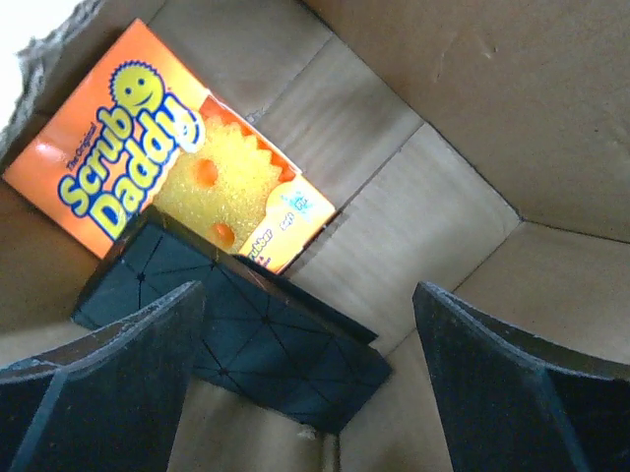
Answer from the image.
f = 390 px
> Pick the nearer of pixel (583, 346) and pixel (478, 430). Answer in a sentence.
In this photo, of pixel (583, 346) and pixel (478, 430), the one closer to the camera is pixel (478, 430).
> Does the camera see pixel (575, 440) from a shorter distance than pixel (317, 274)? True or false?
true
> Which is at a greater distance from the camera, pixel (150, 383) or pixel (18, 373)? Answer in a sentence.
Of pixel (150, 383) and pixel (18, 373), the one with the larger depth is pixel (150, 383).
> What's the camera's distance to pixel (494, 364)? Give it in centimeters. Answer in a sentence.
Relative to the camera, pixel (494, 364) sits at a depth of 8.6 centimetres.
